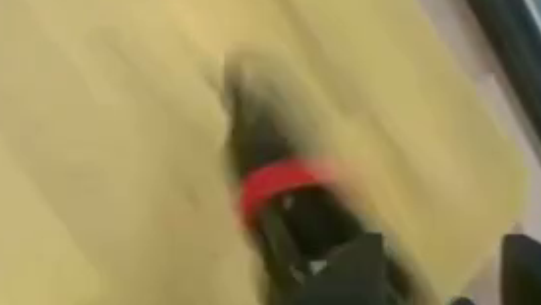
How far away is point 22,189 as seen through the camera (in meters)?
0.252

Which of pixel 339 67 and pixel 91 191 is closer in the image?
pixel 91 191

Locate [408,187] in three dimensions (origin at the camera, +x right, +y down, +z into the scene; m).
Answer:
(0.068, 0.017, 0.308)

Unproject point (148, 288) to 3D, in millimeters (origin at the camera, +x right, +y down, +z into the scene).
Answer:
(-46, 53, 263)

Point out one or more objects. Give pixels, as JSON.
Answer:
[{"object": "red band", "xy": [278, 191]}]

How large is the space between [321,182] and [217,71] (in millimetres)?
67

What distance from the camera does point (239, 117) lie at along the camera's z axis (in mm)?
283

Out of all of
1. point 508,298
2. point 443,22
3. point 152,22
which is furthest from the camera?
point 443,22

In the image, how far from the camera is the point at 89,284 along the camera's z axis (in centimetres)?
25.6

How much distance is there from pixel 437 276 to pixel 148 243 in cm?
11.7

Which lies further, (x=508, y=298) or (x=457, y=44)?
(x=457, y=44)

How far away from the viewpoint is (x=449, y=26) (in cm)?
32.6

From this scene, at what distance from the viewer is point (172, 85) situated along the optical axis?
0.275m

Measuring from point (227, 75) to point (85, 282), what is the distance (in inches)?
3.94

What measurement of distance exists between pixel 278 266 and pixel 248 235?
19mm

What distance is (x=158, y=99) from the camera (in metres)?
0.272

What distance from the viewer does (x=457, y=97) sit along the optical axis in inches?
10.35

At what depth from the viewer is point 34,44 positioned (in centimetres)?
25.8
